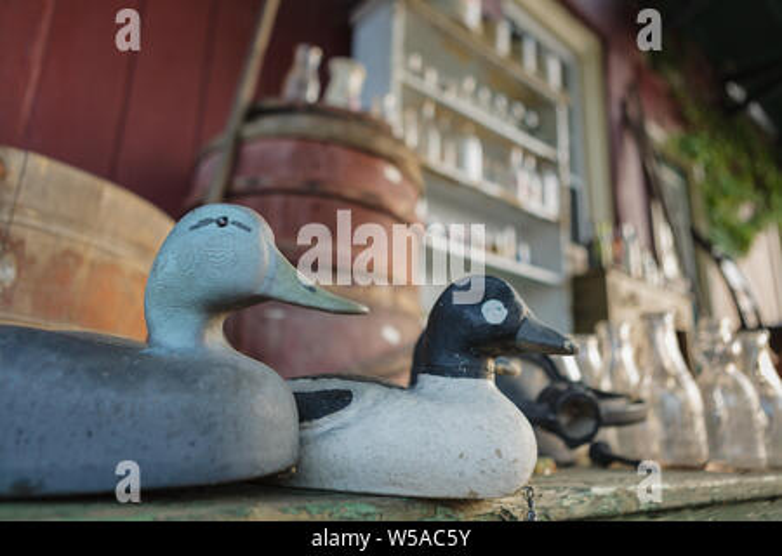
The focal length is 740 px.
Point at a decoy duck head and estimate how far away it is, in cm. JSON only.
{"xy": [223, 275], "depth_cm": 55.0}
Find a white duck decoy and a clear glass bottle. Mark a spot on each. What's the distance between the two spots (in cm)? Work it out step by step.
White duck decoy: pixel (431, 412), depth ~ 55.5 cm
Clear glass bottle: pixel (673, 397), depth ~ 88.1 cm
Offset across the image ~ 31.0 cm
Depth offset = 88.1 - 55.5 = 32.6 cm
Total distance = sqrt(offset across the image**2 + depth offset**2) = sqrt(31.0**2 + 32.6**2) = 45.0 cm
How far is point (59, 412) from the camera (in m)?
0.466
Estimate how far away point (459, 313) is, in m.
0.611
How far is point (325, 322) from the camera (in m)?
1.032
